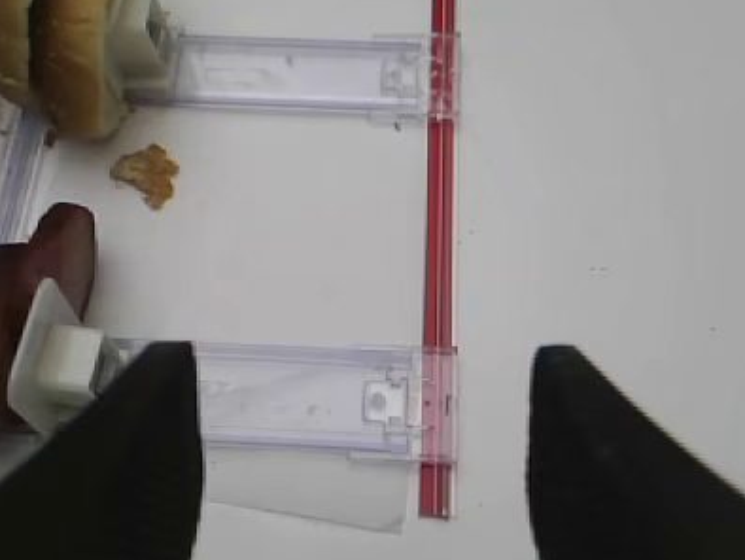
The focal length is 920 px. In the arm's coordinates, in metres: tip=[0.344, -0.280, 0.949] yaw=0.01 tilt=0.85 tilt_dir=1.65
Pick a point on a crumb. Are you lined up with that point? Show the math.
Crumb: at (148, 169)
Spot straight below the gripper: (405, 546)
Offset right in the image ~ -0.098 m
Offset up in the image ~ 0.134 m
Image right, in the arm's axes = (cos(yaw), sin(yaw)) = (cos(0.01), sin(0.01)) = (1.000, 0.010)
Image up, in the arm's axes = (-sin(yaw), cos(yaw)) = (-0.010, 1.000)
Move = offset right * image right + offset up * image up = -0.098 * (1.000, 0.010) + 0.134 * (-0.010, 1.000) = (-0.099, 0.133) m
New position = tip + move = (0.344, -0.280) + (-0.099, 0.133) = (0.245, -0.147) m
Distance to move = sqrt((-0.099)**2 + 0.133**2) = 0.166 m
Lined up (within 0.02 m)? 0.166 >= 0.02, so no
